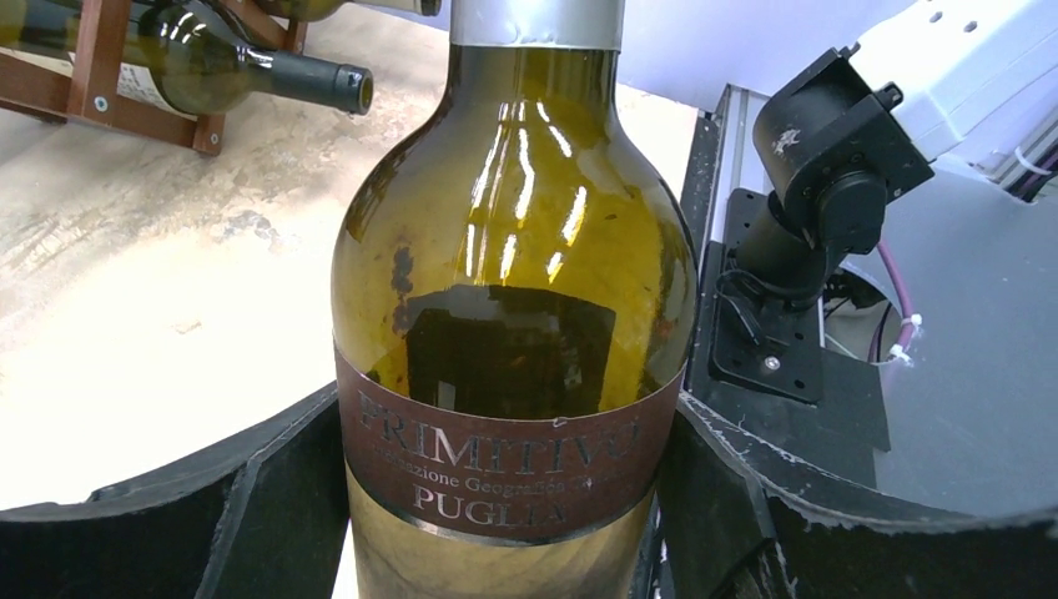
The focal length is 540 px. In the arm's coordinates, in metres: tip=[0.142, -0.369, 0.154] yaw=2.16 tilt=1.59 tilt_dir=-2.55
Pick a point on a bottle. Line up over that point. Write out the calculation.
Bottle: at (515, 281)
Going straight down, the gripper lands at: (509, 390)
Gap right in the image: about -0.004 m
Gap up in the image: about -0.024 m, ignoring height (the point only appears above the landing spot because of the viewpoint)
Image right, in the arm's axes = (cos(yaw), sin(yaw)) = (cos(2.16), sin(2.16)) = (-0.556, 0.831)
Image up, in the arm's axes = (-sin(yaw), cos(yaw)) = (-0.831, -0.556)
Move = gap right * image right + gap up * image up = -0.004 * (-0.556, 0.831) + (-0.024) * (-0.831, -0.556) = (0.022, 0.010) m
Target = tip + move = (0.142, -0.369) + (0.022, 0.010) = (0.164, -0.359) m
Distance to move = sqrt(0.022^2 + 0.010^2) = 0.024 m
Already lined up (within 0.02 m)? 0.024 >= 0.02, so no
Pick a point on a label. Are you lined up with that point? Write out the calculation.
Label: at (494, 481)
Going straight down, the gripper lands at: (509, 390)
Gap right in the image: about -0.005 m
Gap up in the image: about -0.044 m
Image right, in the arm's axes = (cos(yaw), sin(yaw)) = (cos(2.16), sin(2.16)) = (-0.556, 0.831)
Image up, in the arm's axes = (-sin(yaw), cos(yaw)) = (-0.831, -0.556)
Move = gap right * image right + gap up * image up = -0.005 * (-0.556, 0.831) + (-0.044) * (-0.831, -0.556) = (0.039, 0.020) m
Target = tip + move = (0.142, -0.369) + (0.039, 0.020) = (0.181, -0.349) m
Distance to move = sqrt(0.039^2 + 0.020^2) = 0.044 m
Lined up (within 0.02 m)? 0.044 >= 0.02, so no
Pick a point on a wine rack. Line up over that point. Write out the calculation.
Wine rack: at (53, 96)
Going straight down, the gripper lands at: (509, 390)
Gap right in the image: about -0.232 m
Gap up in the image: about 0.176 m
Image right, in the arm's axes = (cos(yaw), sin(yaw)) = (cos(2.16), sin(2.16)) = (-0.556, 0.831)
Image up, in the arm's axes = (-sin(yaw), cos(yaw)) = (-0.831, -0.556)
Move = gap right * image right + gap up * image up = -0.232 * (-0.556, 0.831) + 0.176 * (-0.831, -0.556) = (-0.017, -0.291) m
Target = tip + move = (0.142, -0.369) + (-0.017, -0.291) = (0.125, -0.660) m
Distance to move = sqrt((-0.017)^2 + (-0.291)^2) = 0.291 m
Already lined up (within 0.02 m)? 0.291 >= 0.02, so no
